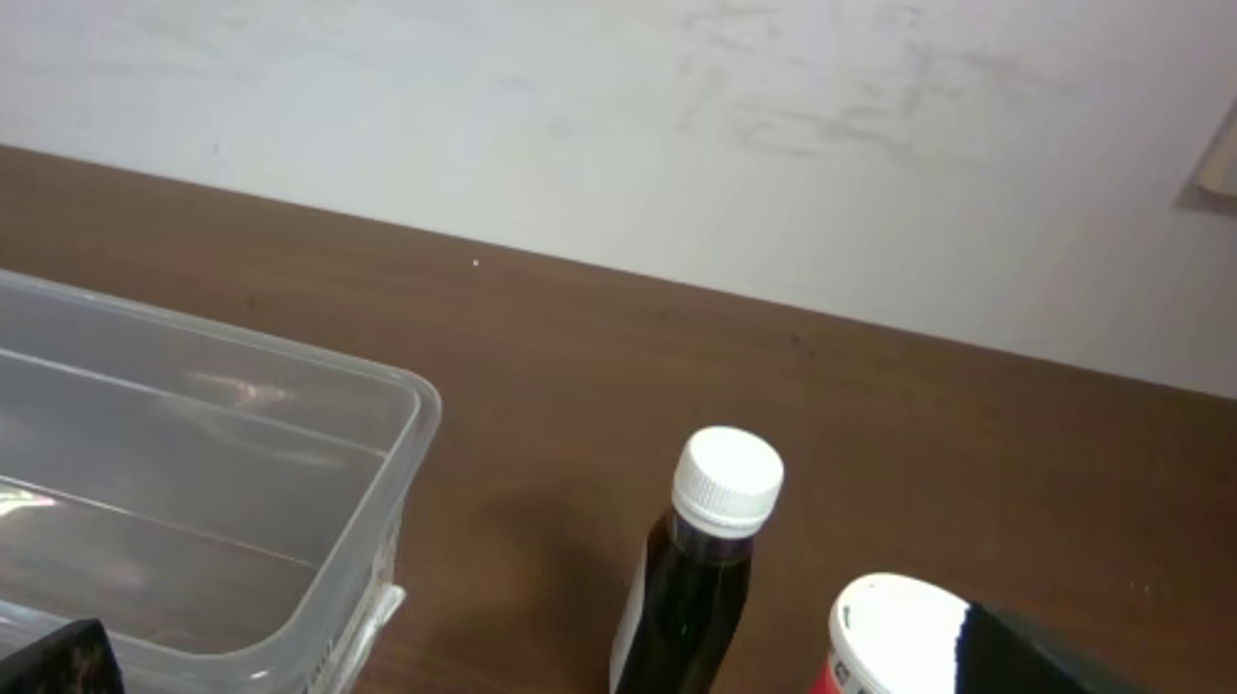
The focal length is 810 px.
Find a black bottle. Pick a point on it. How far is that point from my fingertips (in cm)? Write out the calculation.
Where the fingertips would meet: pixel (504, 664), depth ≈ 9.5 cm
Black bottle: pixel (692, 581), depth ≈ 24.3 cm
Forward = object depth − fingertip depth = 24.3 − 9.5 = 14.8 cm
Right of the fingertips ≈ 5.7 cm
Down from the fingertips ≈ 2.9 cm
Straight-line distance = √(forward² + right² + down²) = √(14.8² + 5.7² + 2.9²) = 16.1 cm
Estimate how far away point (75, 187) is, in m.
0.622
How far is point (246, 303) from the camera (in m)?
0.506
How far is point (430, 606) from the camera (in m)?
0.320
